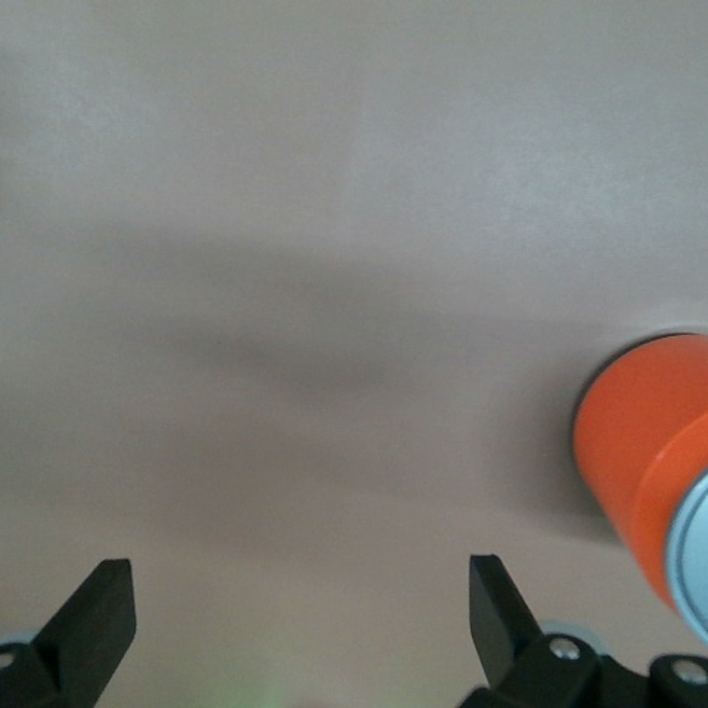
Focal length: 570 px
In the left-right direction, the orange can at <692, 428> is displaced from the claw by 0.231 metres right.
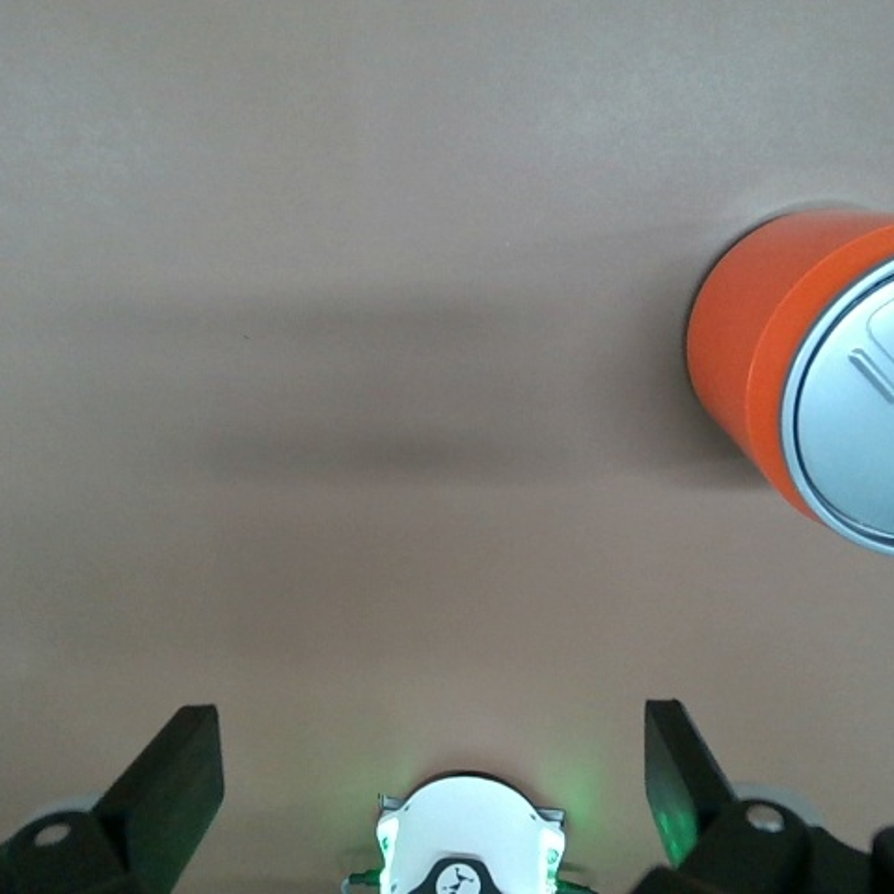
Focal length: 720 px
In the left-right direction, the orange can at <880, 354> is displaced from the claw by 0.206 metres right.
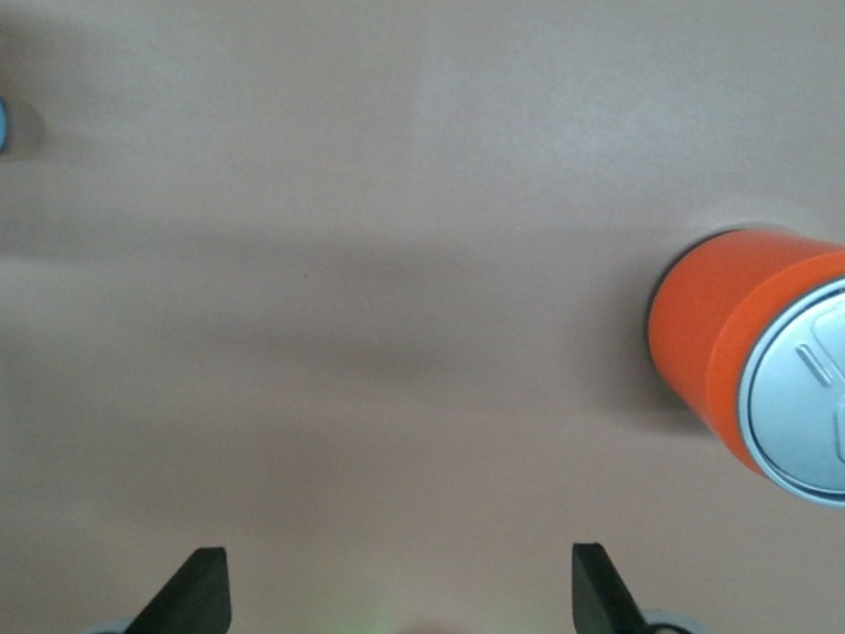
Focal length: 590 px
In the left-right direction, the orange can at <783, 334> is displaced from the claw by 0.234 metres right.
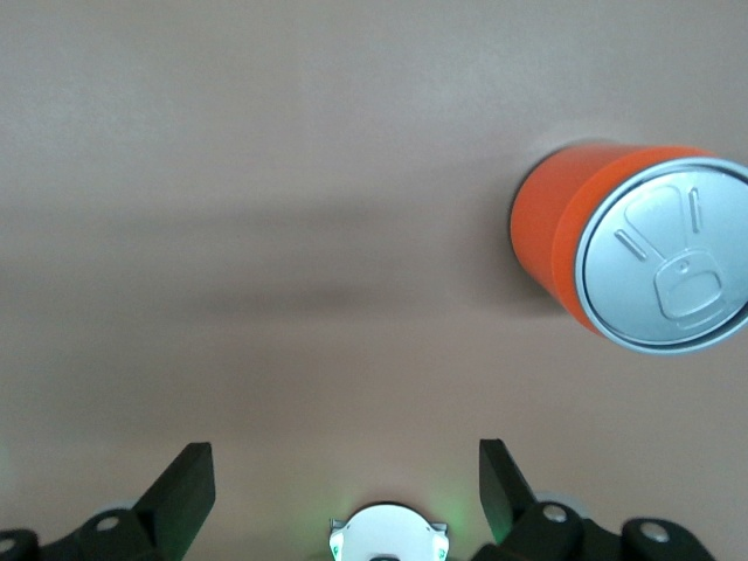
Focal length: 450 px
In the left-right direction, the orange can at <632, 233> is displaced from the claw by 0.216 metres right.
